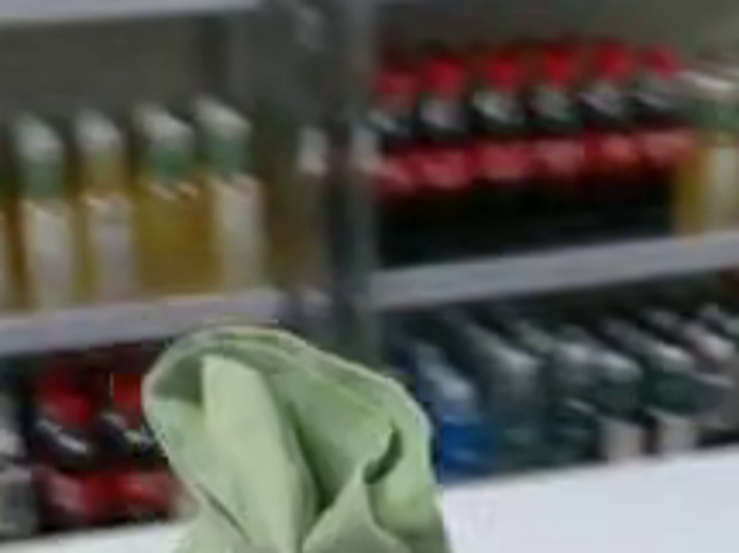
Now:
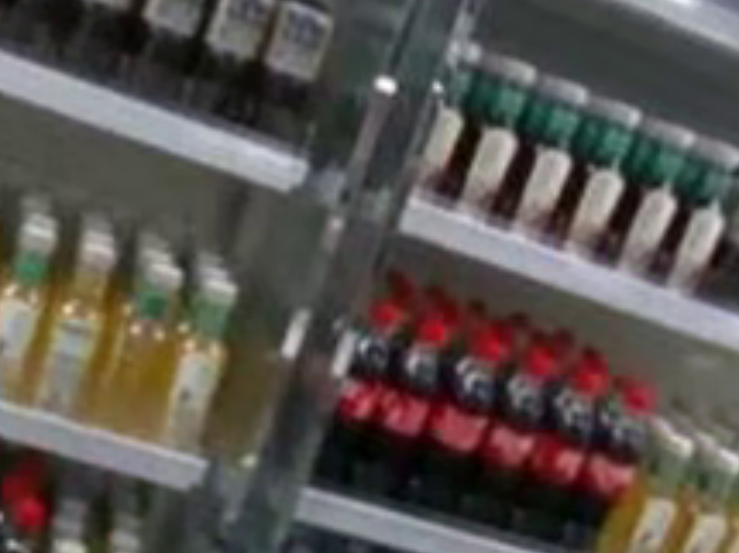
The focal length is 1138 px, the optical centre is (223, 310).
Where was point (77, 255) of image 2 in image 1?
[83, 151]
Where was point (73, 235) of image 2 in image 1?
[72, 133]
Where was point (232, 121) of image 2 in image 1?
out of view
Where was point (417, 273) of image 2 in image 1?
[408, 31]
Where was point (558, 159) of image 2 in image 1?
out of view
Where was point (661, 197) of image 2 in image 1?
out of view
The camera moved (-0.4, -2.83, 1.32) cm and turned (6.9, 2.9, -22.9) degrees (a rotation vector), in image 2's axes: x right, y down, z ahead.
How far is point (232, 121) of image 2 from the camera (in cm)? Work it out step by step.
Match in image 1: out of view, so can't triangulate
Depth by eye: about 128.5 cm
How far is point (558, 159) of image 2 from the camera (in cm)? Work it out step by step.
Match in image 1: out of view, so can't triangulate
Depth by eye: about 134.3 cm
